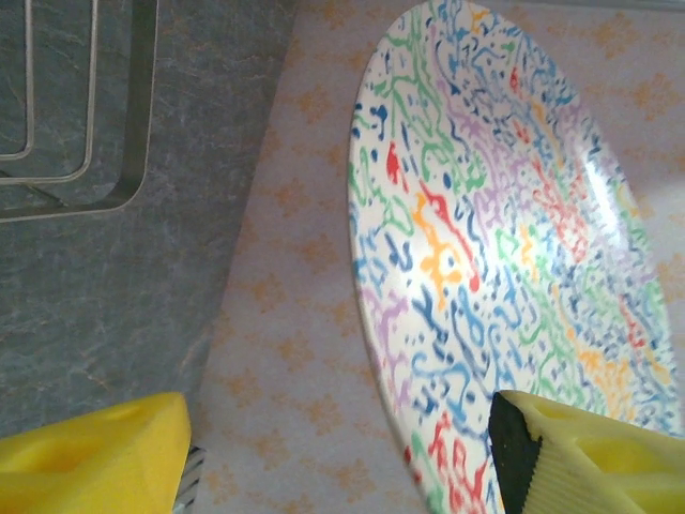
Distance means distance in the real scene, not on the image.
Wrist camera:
need distance pixel x=147, y=382 to pixel x=164, y=246
Tell me briefly.
Pixel x=147, y=382 and pixel x=164, y=246 are 14.9 centimetres apart.
What's the distance from my viewpoint to pixel x=39, y=345? Tell me briefly.
Looking through the camera, pixel x=39, y=345 is about 30.7 centimetres away.
Pixel x=223, y=51 or pixel x=572, y=391: which one is nearer the camera? Answer in a sentence.
Weighing pixel x=223, y=51 against pixel x=572, y=391 for camera distance, the nearer is pixel x=572, y=391.
Determine the distance from pixel x=39, y=345 to pixel x=661, y=371. Answer in a sentence.
Measured point to point, pixel x=39, y=345 and pixel x=661, y=371 are 40.8 centimetres apart.
